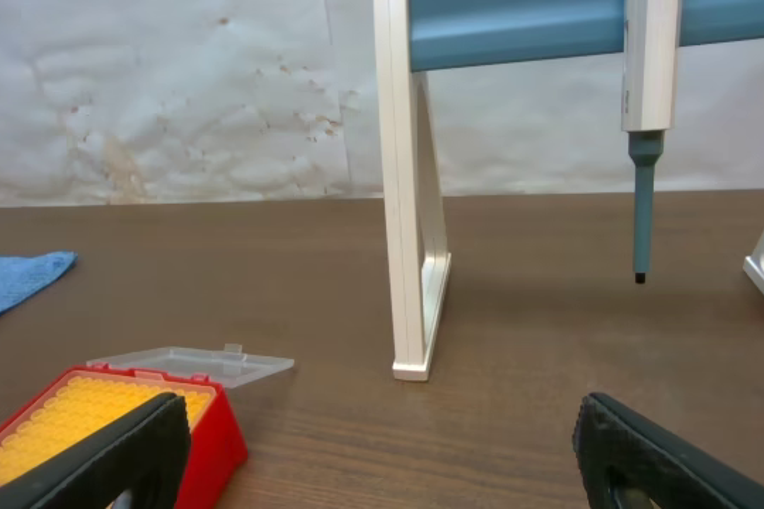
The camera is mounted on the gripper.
Q: Determine the axial distance between the fingertips and the pipette @ (x=645, y=127).
A: 178 mm
Q: Along the approach vector, what's the offset from the TCP to the stand @ (x=412, y=212)?
A: 216 mm
Q: How far is the tip box @ (x=70, y=412) displaced sideways from the gripper fingers?
A: Left: 192 mm
Q: Is the stand @ (x=412, y=212) left or right of the gripper, and by how much?
A: Right: 17 mm
